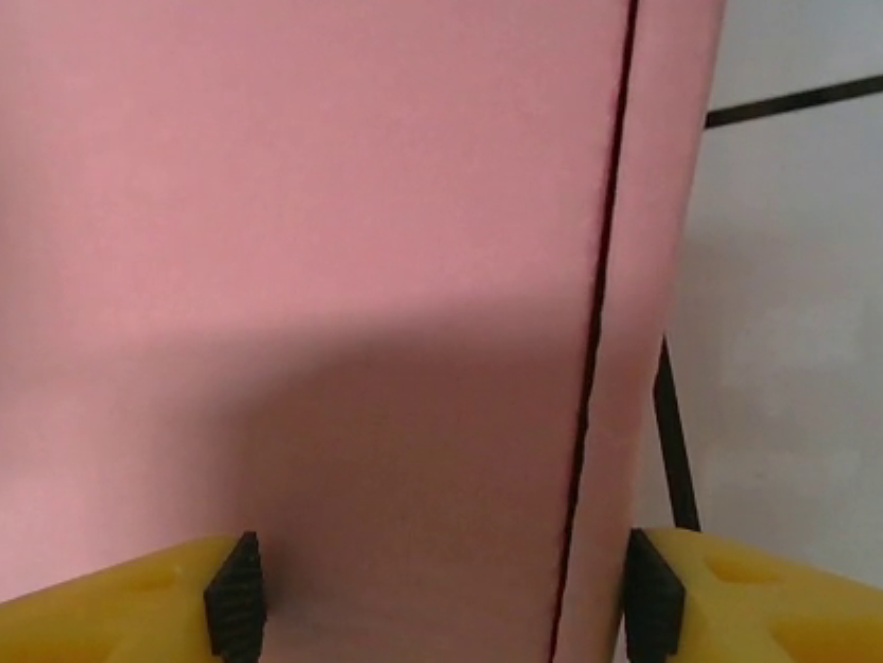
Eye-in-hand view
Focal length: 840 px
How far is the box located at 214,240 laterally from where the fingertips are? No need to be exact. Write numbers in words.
Three centimetres to the left
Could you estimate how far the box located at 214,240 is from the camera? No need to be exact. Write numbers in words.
Ten centimetres
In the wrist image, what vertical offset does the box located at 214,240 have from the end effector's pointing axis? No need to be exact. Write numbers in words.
Three centimetres up
